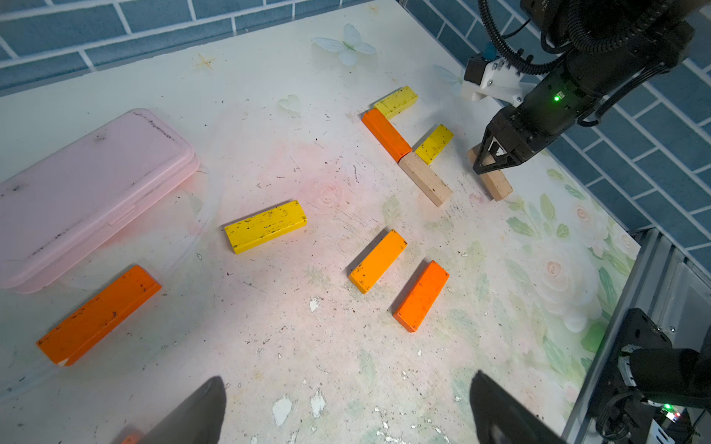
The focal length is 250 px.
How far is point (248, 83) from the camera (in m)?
0.370
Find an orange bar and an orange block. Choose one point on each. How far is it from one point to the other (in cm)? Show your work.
Orange bar: at (376, 122), depth ≈ 38.1 cm
Orange block: at (102, 313), depth ≈ 22.5 cm
Gap across the image ≈ 35.0 cm
Depth gap = 38.1 − 22.5 = 15.6 cm
Straight-line distance = √(gap across the image² + depth gap²) = √(35.0² + 15.6²) = 38.3 cm
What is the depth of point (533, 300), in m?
0.361
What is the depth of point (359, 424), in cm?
25.5
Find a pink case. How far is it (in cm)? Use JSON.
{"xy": [75, 198], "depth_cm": 23.7}
